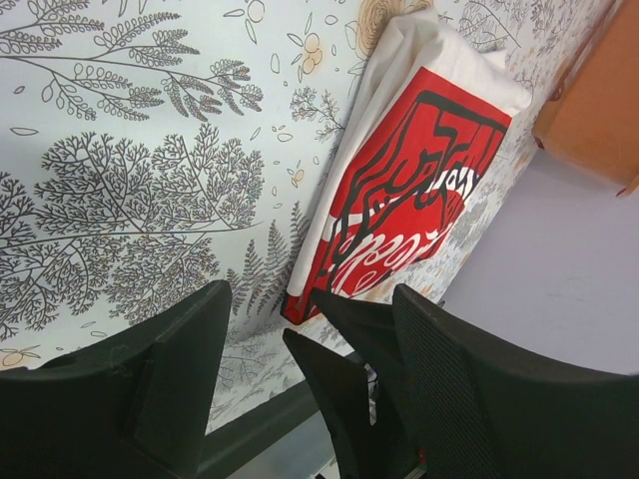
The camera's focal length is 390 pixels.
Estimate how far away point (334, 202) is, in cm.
25.1
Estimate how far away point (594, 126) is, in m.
0.56
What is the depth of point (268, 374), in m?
0.36
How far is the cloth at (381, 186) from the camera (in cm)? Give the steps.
Physical size ≈ 22.3 cm
Edges: (296, 323), (470, 46)
Apparent size = √((470 - 296)² + (323 - 46)²) = 327 px
Distance from the camera = focal length · physical size / apparent size = 390 · 22.3 / 327 = 26.6 cm
